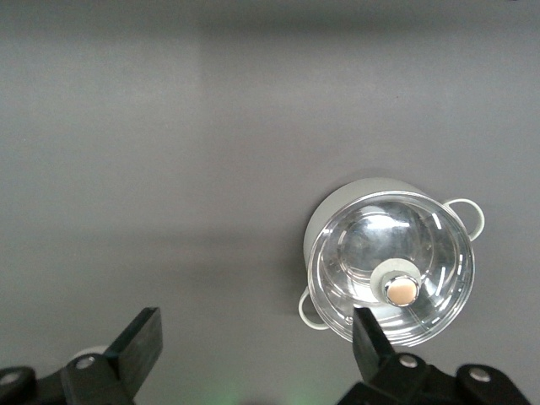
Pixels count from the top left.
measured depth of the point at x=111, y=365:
11.3 centimeters
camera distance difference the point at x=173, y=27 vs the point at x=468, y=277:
7.5 centimeters
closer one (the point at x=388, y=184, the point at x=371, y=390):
The point at x=371, y=390
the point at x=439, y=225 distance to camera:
49.7 centimeters
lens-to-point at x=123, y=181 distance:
61.0 centimeters
